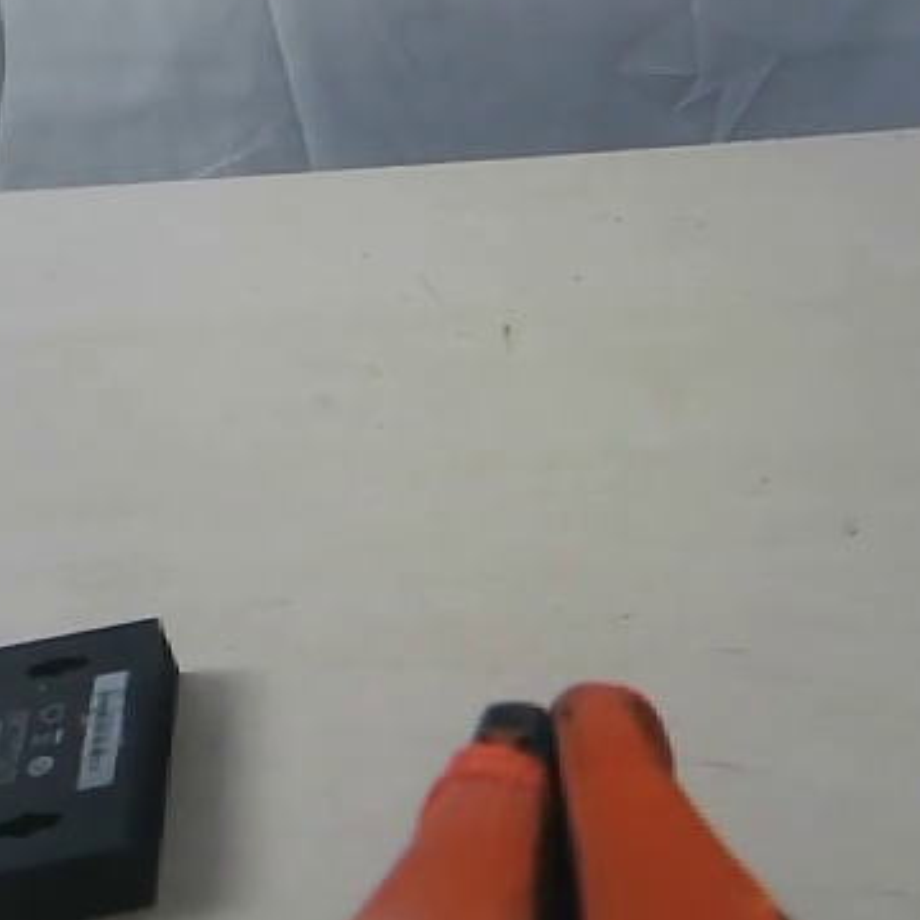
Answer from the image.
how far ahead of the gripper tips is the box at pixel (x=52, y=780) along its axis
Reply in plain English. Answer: The forward offset of the box from the gripper's fingertips along the gripper's axis is 7 inches.
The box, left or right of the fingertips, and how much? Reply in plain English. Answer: Lining my fingers up with the box takes a sideways move of 5 inches left.
